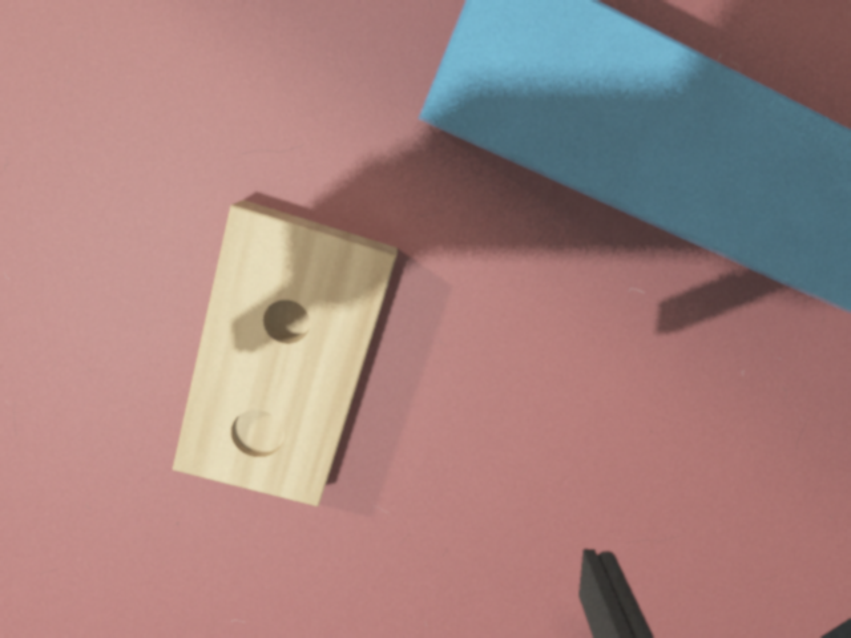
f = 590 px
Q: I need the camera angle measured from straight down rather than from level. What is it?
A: 18°
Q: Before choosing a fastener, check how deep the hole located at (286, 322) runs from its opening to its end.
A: 7mm
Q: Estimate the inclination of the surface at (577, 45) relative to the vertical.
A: 90°
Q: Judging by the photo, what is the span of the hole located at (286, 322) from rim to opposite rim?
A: 14mm
